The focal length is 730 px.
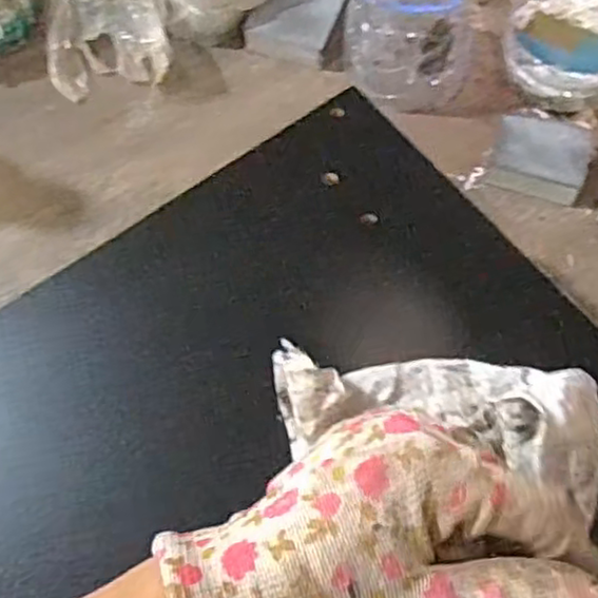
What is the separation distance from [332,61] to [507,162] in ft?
0.58

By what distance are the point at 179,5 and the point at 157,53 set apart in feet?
0.19

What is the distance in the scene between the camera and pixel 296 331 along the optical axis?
42.0cm

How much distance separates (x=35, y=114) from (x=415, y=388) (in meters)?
0.44

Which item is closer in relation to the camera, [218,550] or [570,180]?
[218,550]

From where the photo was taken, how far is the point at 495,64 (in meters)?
0.61

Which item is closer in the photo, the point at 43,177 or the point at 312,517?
the point at 312,517

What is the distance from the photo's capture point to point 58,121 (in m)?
0.60

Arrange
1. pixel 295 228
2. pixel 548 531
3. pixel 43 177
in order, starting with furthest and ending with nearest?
pixel 43 177 > pixel 295 228 > pixel 548 531

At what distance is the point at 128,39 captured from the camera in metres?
0.58

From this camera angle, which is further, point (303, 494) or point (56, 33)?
point (56, 33)

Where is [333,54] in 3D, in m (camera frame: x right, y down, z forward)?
(0.029, -0.206, 0.608)

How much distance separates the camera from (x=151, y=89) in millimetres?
605

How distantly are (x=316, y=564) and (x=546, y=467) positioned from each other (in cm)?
9.0

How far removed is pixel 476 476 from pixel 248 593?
78 mm

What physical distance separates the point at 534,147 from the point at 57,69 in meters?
0.40

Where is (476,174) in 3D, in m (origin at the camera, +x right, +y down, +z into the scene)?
(0.137, -0.097, 0.560)

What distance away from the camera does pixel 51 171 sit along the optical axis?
58.4 cm

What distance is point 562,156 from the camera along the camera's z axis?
1.775 ft

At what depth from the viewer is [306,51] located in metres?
0.61

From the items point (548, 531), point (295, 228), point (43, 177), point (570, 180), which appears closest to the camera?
point (548, 531)

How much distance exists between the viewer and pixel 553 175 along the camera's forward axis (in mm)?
531

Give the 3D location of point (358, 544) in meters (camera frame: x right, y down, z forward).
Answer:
(0.018, 0.073, 0.218)
